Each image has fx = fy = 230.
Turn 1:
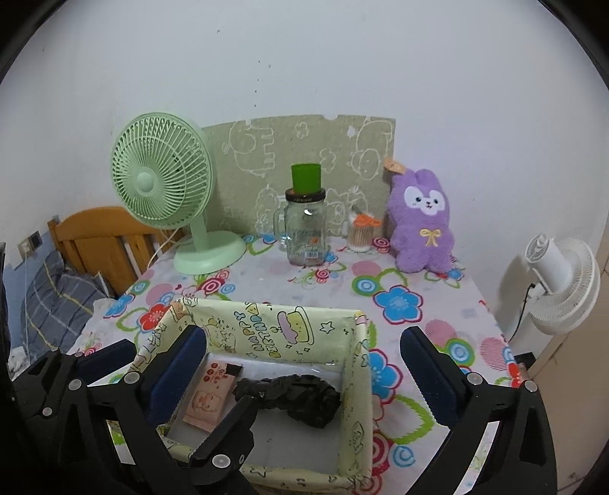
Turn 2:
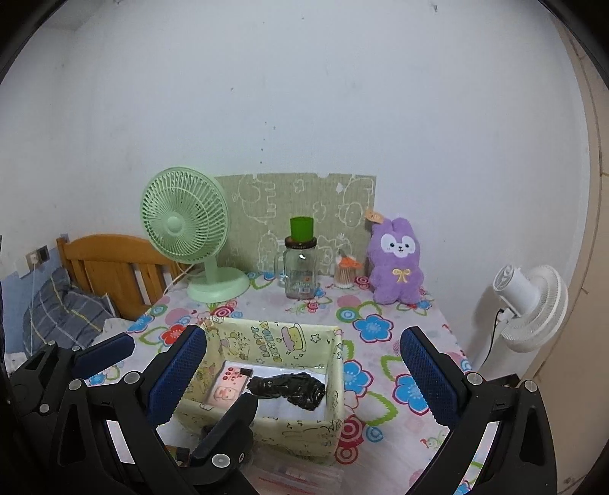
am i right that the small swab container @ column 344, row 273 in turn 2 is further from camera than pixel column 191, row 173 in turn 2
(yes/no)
yes
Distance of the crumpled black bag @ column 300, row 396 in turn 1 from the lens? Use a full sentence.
Looking through the camera, the crumpled black bag @ column 300, row 396 in turn 1 is about 189 millimetres away.
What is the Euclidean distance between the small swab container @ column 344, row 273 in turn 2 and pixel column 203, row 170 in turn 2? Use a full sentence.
As the crow flies, the small swab container @ column 344, row 273 in turn 2 to pixel column 203, row 170 in turn 2 is 488 millimetres.
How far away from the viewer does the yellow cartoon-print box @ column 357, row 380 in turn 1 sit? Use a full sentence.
The distance from the camera to the yellow cartoon-print box @ column 357, row 380 in turn 1 is 154 millimetres.
